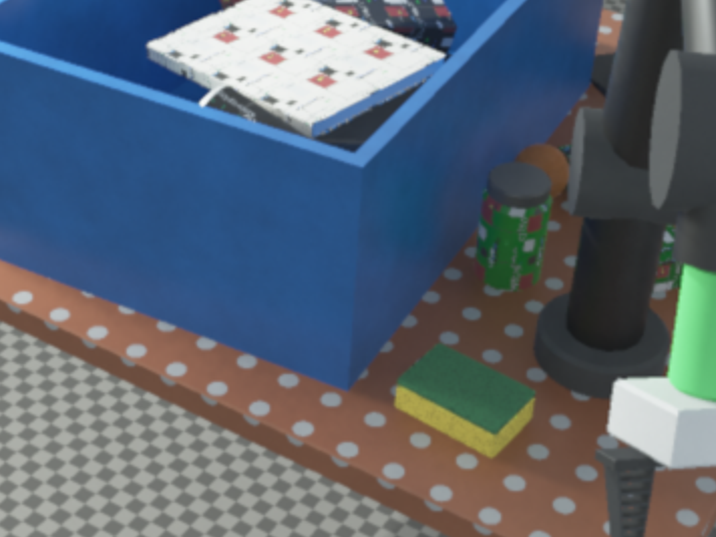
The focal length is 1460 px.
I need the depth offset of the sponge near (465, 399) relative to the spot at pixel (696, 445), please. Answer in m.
Approx. 0.39 m.
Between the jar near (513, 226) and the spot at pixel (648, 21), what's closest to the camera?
The spot at pixel (648, 21).
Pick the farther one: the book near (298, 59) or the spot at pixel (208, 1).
The spot at pixel (208, 1).
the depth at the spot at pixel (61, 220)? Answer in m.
Approx. 1.26 m.
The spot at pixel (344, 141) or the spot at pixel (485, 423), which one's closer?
The spot at pixel (485, 423).
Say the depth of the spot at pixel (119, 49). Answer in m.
Approx. 1.45 m.
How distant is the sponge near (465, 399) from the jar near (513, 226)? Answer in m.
Approx. 0.19 m.
